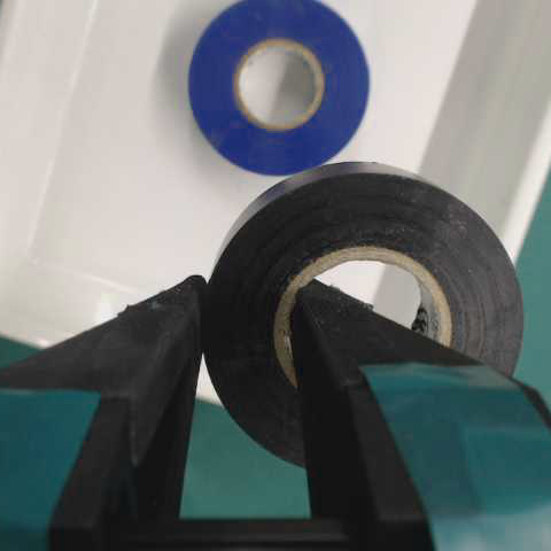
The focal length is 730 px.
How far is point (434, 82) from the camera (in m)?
0.320
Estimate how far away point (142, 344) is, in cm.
12.1
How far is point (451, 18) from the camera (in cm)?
31.6
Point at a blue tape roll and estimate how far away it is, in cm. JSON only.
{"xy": [260, 149], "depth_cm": 30.5}
